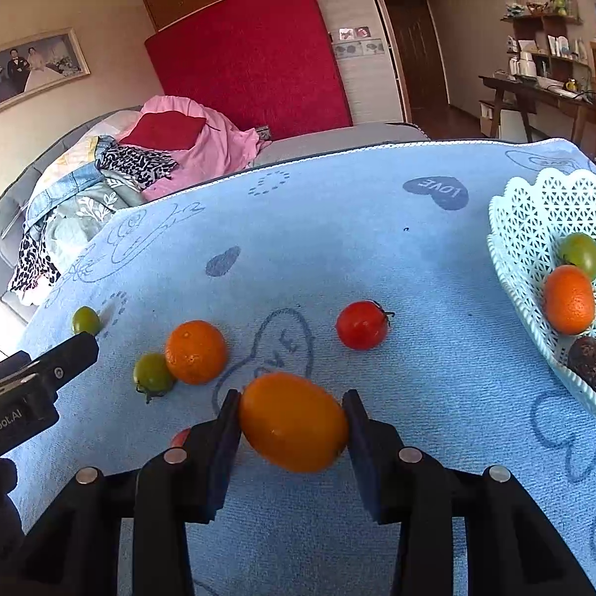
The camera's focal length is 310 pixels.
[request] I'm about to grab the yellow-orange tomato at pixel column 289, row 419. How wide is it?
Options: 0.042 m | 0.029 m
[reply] 0.042 m
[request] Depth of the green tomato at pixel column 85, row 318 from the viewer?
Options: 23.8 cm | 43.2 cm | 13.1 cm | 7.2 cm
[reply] 23.8 cm
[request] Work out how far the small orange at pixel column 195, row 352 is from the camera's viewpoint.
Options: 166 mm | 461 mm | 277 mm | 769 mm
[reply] 166 mm
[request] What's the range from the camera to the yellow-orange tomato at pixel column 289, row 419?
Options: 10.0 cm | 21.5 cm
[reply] 10.0 cm
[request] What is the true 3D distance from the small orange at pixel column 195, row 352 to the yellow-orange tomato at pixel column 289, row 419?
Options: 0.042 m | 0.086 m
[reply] 0.086 m
